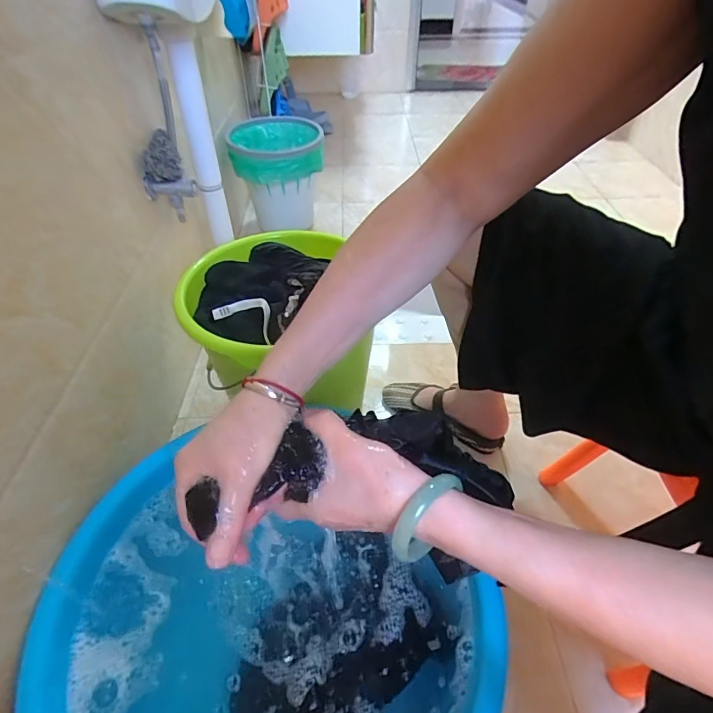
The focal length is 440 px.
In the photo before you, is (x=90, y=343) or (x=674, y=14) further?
(x=90, y=343)

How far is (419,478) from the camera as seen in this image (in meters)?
0.297

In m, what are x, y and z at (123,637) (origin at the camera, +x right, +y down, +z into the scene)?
(-0.256, 0.310, 0.479)

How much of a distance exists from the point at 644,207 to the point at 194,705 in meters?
1.680

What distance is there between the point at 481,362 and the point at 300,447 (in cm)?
36.3

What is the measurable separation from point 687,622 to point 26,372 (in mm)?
595

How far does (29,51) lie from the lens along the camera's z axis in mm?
483

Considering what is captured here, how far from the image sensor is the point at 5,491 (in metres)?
0.439

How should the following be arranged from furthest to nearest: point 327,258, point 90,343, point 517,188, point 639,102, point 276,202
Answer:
point 276,202 → point 327,258 → point 90,343 → point 517,188 → point 639,102

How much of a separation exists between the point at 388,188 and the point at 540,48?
4.744ft

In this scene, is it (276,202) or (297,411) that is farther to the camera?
(276,202)

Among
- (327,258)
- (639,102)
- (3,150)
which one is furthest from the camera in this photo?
(327,258)

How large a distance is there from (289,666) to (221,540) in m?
0.272

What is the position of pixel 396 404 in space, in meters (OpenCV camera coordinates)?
(0.078, 0.094, 0.855)

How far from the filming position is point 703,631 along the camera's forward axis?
8.55 inches

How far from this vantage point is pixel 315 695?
0.439 metres

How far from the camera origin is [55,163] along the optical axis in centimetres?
52.5

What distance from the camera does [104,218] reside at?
61.9 cm

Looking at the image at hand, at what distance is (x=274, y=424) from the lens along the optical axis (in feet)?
1.022

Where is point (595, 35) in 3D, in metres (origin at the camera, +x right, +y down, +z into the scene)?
(0.131, -0.176, 0.239)

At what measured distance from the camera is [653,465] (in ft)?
1.616

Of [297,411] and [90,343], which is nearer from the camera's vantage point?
[297,411]

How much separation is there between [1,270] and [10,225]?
0.049 metres
